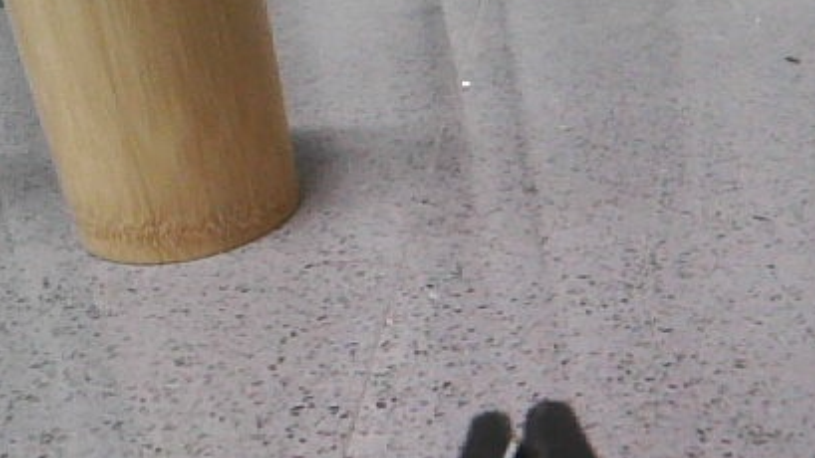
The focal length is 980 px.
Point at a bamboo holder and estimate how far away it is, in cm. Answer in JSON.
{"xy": [136, 46], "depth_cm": 30.1}
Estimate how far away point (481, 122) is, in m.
0.440
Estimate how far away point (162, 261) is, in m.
0.334
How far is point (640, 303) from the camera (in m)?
0.295
